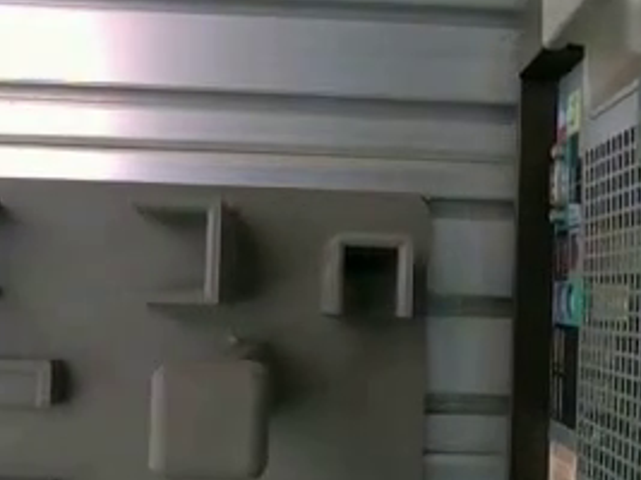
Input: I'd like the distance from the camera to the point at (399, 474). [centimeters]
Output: About 37.6 cm
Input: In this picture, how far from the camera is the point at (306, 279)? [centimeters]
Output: About 38.1 cm
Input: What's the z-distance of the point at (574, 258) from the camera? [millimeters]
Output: About 339 mm
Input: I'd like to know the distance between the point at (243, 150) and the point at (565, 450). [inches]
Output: About 6.8 in
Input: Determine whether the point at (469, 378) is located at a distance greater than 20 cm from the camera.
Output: Yes
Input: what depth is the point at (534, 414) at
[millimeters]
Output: About 366 mm
